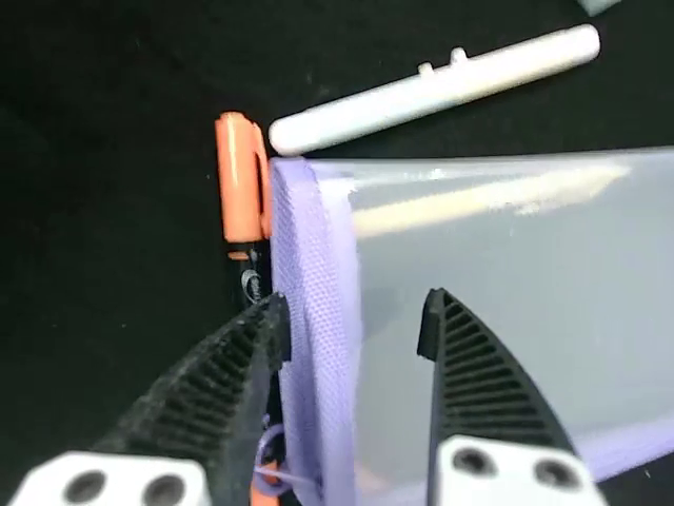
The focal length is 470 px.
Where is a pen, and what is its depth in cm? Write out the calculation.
Pixel: (432, 94)
Endpoints: (426, 64), (441, 110)
Span in pixels = √((441 − 426)² + (110 − 64)²) = 48 px
Real span ≈ 2.0 cm
Depth = focal length × real span / span in pixels = 470 × 2.0 / 48 = 19.6 cm
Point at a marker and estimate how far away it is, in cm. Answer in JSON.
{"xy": [239, 178], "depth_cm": 16.5}
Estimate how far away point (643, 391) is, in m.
0.212
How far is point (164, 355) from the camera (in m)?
0.165
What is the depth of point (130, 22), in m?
0.164
